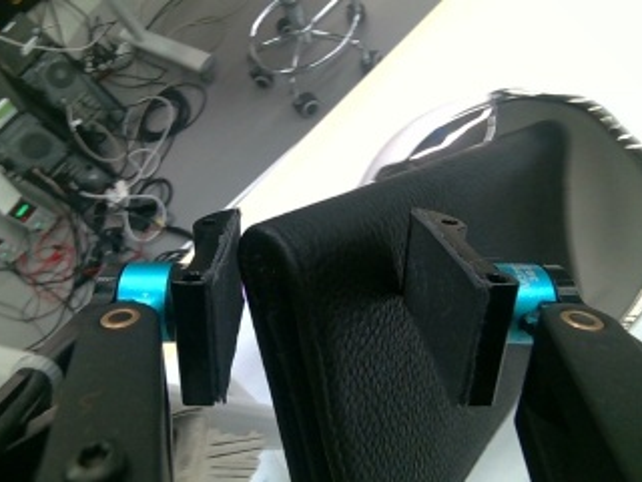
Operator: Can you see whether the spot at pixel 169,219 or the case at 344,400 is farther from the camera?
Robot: spot at pixel 169,219
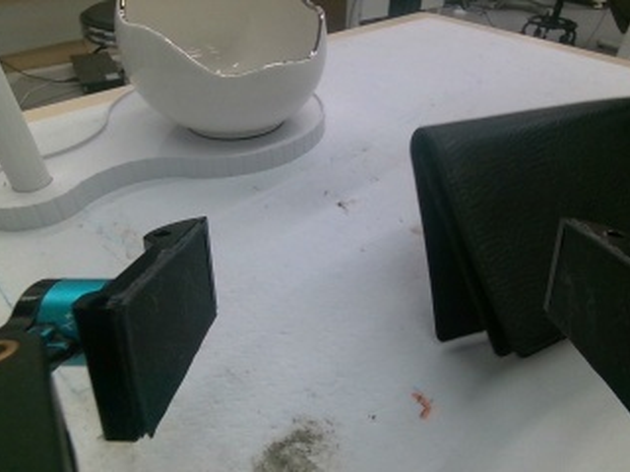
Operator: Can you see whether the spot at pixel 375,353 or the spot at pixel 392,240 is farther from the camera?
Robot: spot at pixel 392,240
